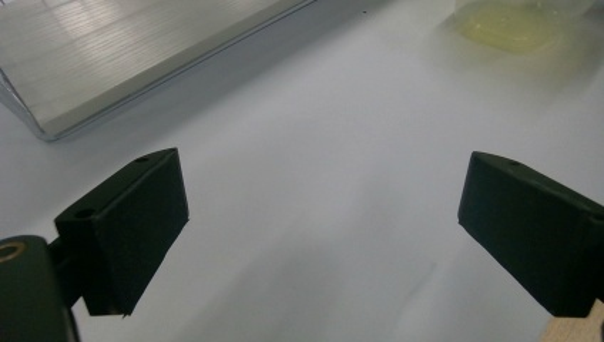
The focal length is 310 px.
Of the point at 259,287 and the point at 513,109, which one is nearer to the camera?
the point at 259,287

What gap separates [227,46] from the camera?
0.741 feet

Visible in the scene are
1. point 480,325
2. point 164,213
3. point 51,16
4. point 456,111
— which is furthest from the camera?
point 51,16

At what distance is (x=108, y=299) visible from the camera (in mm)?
67

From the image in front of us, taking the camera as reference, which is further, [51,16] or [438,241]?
[51,16]

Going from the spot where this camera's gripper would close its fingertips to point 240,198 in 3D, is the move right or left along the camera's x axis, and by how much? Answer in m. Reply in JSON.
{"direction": "left", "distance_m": 0.042}

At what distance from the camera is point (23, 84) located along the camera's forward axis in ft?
0.612

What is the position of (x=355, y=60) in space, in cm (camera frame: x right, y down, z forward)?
(3.8, -7.9, 22.0)

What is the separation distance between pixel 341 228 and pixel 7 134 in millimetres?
203

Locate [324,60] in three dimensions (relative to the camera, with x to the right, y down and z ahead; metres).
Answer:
(0.016, -0.079, 0.220)

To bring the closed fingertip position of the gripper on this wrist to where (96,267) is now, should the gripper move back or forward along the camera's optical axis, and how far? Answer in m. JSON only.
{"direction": "back", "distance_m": 0.048}

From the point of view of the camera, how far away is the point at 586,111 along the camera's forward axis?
0.633 ft

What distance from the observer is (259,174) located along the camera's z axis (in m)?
0.166

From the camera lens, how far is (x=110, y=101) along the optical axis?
186 millimetres

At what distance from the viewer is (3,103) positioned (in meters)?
0.193

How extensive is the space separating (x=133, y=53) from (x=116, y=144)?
0.067 metres

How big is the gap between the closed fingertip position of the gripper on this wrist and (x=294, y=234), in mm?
47

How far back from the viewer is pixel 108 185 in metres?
0.074

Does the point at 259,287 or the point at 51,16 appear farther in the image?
the point at 51,16

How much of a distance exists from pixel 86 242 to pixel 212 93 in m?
0.156

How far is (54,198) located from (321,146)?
0.143m

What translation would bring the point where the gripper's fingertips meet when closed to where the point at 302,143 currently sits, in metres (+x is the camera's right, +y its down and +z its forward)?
(-0.010, -0.018, 0.067)

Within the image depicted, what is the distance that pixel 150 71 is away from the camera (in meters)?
0.195

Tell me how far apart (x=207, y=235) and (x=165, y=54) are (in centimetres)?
12.7

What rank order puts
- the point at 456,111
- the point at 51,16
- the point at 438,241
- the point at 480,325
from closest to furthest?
1. the point at 480,325
2. the point at 438,241
3. the point at 456,111
4. the point at 51,16

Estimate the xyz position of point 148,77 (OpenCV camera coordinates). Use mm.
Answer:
(-97, -60, 196)

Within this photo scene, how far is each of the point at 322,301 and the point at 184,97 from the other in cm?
15.0
